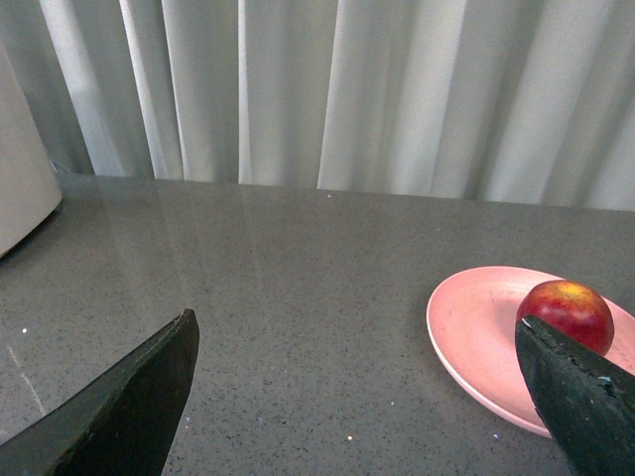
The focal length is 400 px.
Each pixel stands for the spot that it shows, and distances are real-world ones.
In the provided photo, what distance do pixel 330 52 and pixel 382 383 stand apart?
0.50 m

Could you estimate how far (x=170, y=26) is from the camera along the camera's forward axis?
59.0 centimetres

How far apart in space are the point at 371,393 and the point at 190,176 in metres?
0.56

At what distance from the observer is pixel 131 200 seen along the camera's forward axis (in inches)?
27.72

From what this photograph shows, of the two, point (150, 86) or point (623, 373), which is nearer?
point (623, 373)

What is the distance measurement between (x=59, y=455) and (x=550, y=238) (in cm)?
66.7

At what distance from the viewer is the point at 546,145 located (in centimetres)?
63.9

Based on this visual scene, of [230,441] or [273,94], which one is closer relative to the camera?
[230,441]

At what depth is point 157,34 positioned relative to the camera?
61.8 centimetres

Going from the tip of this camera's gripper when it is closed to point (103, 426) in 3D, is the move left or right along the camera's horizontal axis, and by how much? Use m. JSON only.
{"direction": "left", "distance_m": 0.044}

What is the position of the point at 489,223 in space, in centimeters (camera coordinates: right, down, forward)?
(27.8, -3.2, 63.4)

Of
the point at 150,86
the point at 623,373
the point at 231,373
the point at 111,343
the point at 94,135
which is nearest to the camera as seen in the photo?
the point at 623,373

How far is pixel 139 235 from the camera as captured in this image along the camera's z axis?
605mm

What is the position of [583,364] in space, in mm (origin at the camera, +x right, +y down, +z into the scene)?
(53, 24, 78)

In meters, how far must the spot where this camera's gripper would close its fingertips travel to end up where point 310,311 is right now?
0.36

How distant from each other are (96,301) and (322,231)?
32.0cm

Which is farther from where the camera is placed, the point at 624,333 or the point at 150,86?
the point at 150,86

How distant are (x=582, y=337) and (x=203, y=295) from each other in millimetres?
397

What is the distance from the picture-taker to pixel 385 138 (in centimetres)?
69.6

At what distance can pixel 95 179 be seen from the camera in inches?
30.76

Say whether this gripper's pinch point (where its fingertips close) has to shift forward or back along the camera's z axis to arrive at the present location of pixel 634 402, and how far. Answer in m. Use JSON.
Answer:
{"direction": "back", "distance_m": 0.034}

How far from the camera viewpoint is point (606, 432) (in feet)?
0.24

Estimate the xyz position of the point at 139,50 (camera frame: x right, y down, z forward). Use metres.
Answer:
(-0.281, -0.306, 0.621)

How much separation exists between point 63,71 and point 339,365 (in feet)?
2.33

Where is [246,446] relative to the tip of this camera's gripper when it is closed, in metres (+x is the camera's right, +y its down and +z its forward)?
(-0.066, 0.143, 0.217)

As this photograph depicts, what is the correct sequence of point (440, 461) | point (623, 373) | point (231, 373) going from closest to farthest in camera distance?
point (623, 373), point (440, 461), point (231, 373)

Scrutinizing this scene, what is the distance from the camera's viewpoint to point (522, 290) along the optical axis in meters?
0.47
